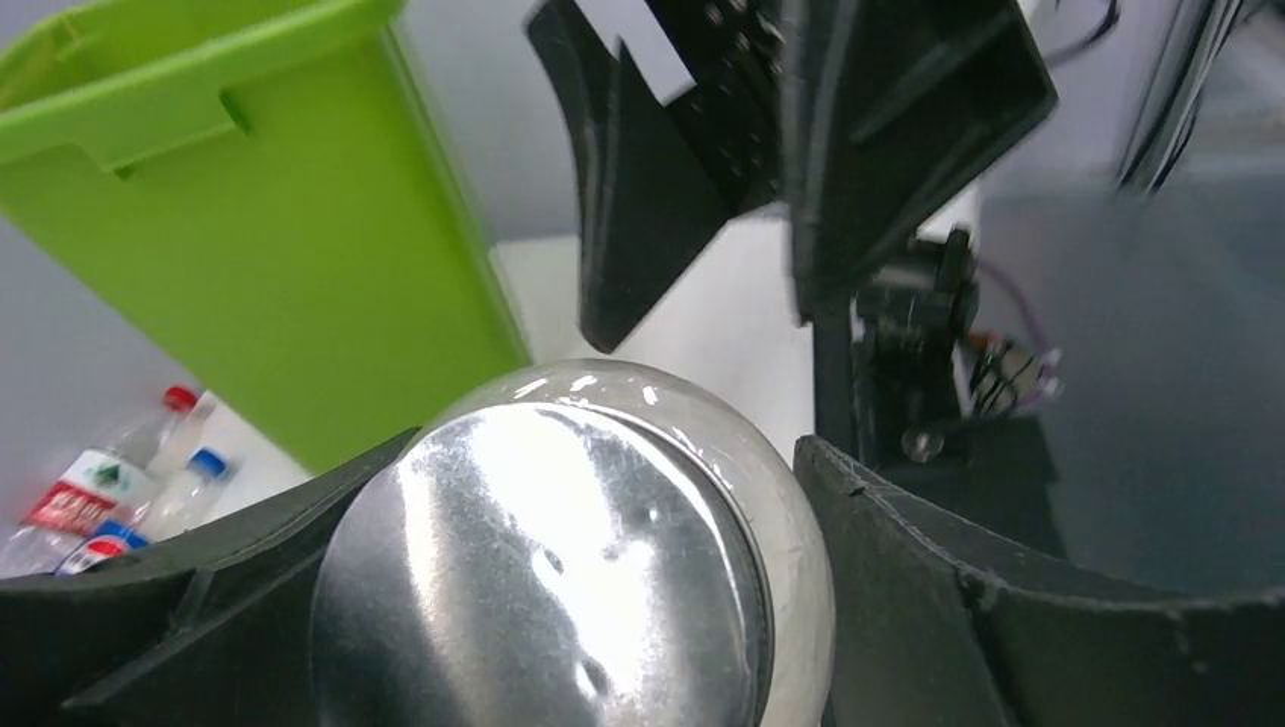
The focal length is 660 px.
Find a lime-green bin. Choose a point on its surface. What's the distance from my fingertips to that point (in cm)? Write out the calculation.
Where the fingertips would meet: pixel (616, 446), depth ≈ 14.9 cm
Lime-green bin: pixel (229, 182), depth ≈ 39.4 cm
Forward = object depth - fingertip depth = 39.4 - 14.9 = 24.5 cm
Right of the fingertips ≈ -24.4 cm
Down from the fingertips ≈ -13.2 cm
Distance = √(forward² + right² + down²) = √(24.5² + (-24.4)² + (-13.2)²) = 37.0 cm
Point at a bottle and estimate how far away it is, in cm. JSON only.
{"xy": [105, 483], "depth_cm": 62.4}
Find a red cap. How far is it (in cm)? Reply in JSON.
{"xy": [181, 397], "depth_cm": 71.6}
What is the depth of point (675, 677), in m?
0.068
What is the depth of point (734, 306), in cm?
68.2
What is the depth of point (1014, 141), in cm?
15.2
